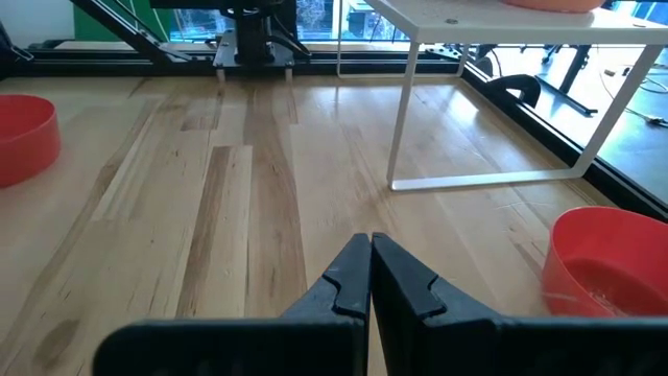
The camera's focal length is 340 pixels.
(1) What's the forward offset of the red mini bowl at pixel 17,141 from the fingertips along the tool axis, in m?
Solution: 0.200 m.
(2) From the jaws, how far left or right is the red mini bowl at pixel 17,141, in m?
Solution: 0.299 m left.
